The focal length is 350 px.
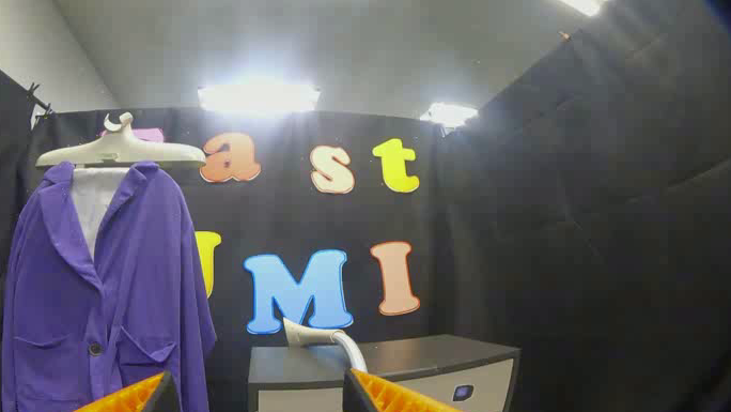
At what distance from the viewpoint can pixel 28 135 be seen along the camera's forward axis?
92.1 centimetres

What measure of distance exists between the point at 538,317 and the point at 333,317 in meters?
0.66

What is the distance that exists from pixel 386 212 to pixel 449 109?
271.4 centimetres

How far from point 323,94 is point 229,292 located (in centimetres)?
299.6

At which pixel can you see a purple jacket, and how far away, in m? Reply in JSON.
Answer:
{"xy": [105, 299], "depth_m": 0.421}

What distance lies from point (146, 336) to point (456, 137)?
1374 mm

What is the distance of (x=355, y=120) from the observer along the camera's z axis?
1534 millimetres

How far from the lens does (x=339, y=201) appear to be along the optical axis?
1.30 metres

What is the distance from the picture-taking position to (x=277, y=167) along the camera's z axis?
1291 millimetres

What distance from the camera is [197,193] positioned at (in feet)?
3.72

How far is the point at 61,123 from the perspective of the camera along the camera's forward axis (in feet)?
3.27

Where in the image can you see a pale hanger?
(121, 147)

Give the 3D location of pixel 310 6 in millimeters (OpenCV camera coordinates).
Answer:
(-286, -1752, 2273)

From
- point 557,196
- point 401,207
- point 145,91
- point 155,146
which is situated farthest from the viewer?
point 145,91

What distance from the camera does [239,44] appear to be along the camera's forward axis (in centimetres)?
260.3

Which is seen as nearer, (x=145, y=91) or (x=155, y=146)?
(x=155, y=146)

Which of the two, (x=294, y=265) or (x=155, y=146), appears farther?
(x=294, y=265)

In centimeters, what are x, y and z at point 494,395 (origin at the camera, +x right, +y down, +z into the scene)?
(27.2, 38.2, 53.4)

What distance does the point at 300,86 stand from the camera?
3.33 meters
